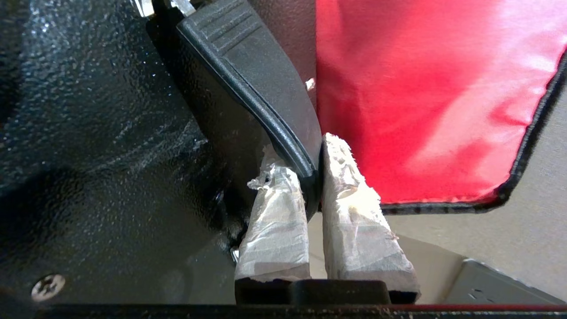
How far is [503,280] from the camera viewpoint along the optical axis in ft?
1.093

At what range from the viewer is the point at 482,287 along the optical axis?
0.354 m

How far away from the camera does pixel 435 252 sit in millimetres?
366

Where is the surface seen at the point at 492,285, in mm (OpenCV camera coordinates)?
(251, 151, 345)

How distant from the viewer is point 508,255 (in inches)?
12.27

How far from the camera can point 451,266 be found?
363 millimetres

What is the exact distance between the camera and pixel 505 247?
0.307 m

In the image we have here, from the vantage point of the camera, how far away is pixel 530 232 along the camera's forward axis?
28.4cm

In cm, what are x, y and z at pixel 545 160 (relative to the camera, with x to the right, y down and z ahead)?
(22.2, -0.1, 24.2)

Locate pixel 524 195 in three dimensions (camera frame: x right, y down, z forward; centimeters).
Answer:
(22.5, 3.2, 26.7)

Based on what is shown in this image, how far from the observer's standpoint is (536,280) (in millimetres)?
310

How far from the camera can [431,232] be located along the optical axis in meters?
0.349

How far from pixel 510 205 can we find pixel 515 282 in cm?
11.4

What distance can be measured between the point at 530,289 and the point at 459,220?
0.113 m
